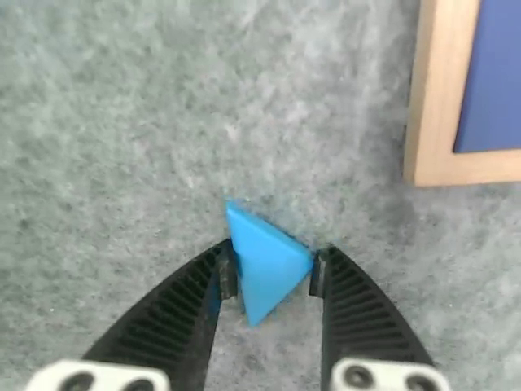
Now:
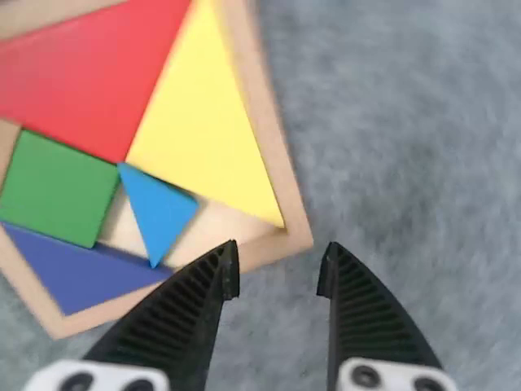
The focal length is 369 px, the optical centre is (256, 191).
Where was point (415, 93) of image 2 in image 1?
out of view
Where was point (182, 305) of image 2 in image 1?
on the gripper
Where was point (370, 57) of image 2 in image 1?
out of view
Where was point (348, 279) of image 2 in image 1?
on the gripper
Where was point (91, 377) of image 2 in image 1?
on the gripper
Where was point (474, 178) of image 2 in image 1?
out of view
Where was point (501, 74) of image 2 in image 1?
out of view
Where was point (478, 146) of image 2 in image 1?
out of view
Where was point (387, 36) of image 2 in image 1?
out of view
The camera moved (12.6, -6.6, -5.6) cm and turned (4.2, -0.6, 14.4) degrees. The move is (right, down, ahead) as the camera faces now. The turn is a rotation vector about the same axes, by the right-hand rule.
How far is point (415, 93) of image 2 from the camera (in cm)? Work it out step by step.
In image 1: out of view, so can't triangulate
Depth by eye ≈ 16.6 cm
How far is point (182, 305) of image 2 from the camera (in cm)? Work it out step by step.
In image 1: it moves with the camera, so can't triangulate
Depth by eye ≈ 9.8 cm
